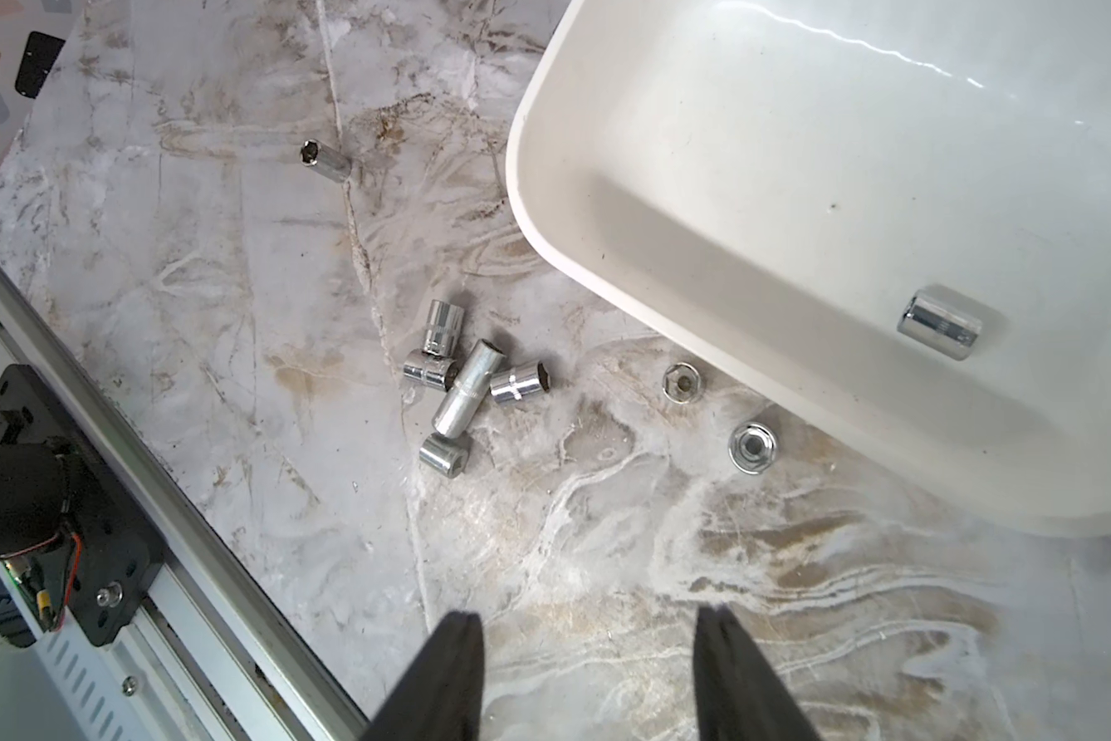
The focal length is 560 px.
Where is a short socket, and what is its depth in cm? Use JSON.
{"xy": [521, 383], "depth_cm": 26.6}
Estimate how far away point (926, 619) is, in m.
0.22
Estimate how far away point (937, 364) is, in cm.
22.5
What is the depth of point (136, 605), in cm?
34.2
